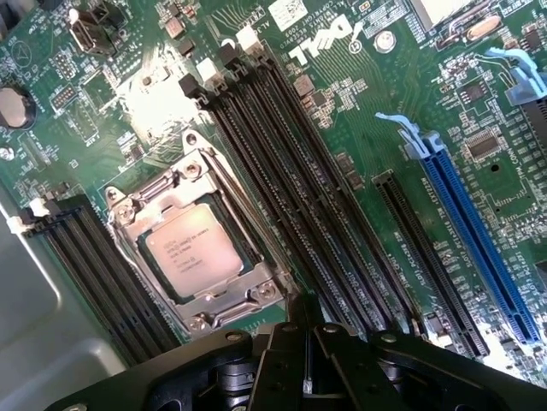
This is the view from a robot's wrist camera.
Which is farther from the spot the photo was taken from, the spot at pixel [397, 317] or the spot at pixel [290, 363]? -> That would be the spot at pixel [397, 317].
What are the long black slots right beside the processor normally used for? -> Holding memory (RAM) modules
Distance of the thin metal lever at pixel [243, 204] from the lens? -> Close to 158 mm.
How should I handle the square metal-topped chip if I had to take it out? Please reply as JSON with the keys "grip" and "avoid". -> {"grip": "hold it by its edges after opening the metal retention frame", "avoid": "touching the contacts underneath or forcing it while it is clamped"}
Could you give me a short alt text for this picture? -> Black gripper over a green computer motherboard
what is distance of the point at pixel [224, 301] to the camera -> 169 mm, roughly.
